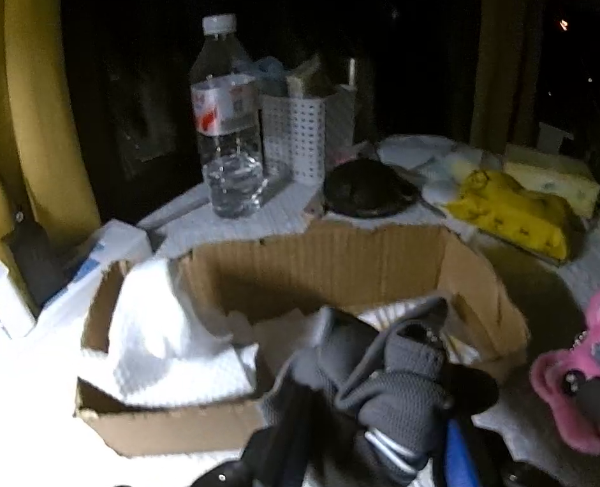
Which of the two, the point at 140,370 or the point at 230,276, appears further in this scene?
the point at 230,276

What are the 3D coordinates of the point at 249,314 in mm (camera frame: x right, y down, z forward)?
(-41, 55, 305)

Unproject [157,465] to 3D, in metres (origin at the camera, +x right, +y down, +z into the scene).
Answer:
(-0.097, 0.134, 0.208)

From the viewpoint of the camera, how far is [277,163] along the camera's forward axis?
527mm

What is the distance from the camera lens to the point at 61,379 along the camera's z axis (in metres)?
0.264

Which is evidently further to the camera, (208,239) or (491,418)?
(208,239)

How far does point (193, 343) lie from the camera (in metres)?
0.199

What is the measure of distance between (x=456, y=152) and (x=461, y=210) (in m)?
0.140

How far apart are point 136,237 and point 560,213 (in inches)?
17.66

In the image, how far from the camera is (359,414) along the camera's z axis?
10.2cm

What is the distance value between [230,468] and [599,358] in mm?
145

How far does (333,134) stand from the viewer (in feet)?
1.607

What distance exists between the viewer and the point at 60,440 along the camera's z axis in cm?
21.9

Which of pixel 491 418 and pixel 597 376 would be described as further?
pixel 491 418

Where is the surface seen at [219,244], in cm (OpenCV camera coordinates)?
(-5.7, 0.0, 27.5)

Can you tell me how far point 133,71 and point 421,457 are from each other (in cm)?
51.7

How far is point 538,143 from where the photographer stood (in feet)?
3.251

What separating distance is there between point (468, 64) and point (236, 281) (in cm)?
73.9

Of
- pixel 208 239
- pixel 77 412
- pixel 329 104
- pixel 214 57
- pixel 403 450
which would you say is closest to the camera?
pixel 403 450

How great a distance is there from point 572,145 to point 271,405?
1.181 meters

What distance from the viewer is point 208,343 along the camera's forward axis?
205mm

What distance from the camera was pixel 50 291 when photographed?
1.001 feet

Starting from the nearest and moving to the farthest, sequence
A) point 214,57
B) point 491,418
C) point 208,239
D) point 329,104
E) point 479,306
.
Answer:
point 491,418, point 479,306, point 214,57, point 208,239, point 329,104
